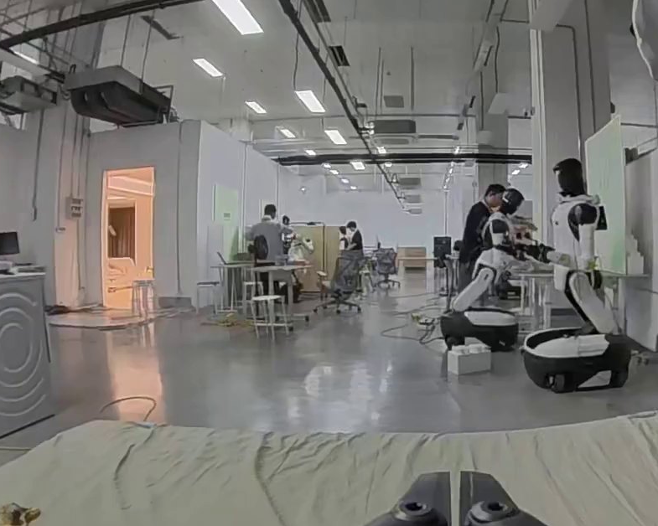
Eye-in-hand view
Under 4 ft from the camera, the spot at (155, 403)? Reply YES or NO.
NO.
Next: the spot at (90, 392) or the spot at (419, 160), which is closer to the camera?
The spot at (90, 392).
Tell me the distance from the viewpoint to the spot at (238, 414). Give it in feet.
About 9.5 ft.
Please report the distance between the lens and the spot at (347, 231). Give it in feet.
About 24.5 ft.
I need the actual distance from the spot at (347, 231) to the spot at (419, 160), not the on-screen one. Give it in feet.
About 5.7 ft.
I want to know how far the spot at (296, 103) is from the camera. Give it in feet.
About 26.8 ft.
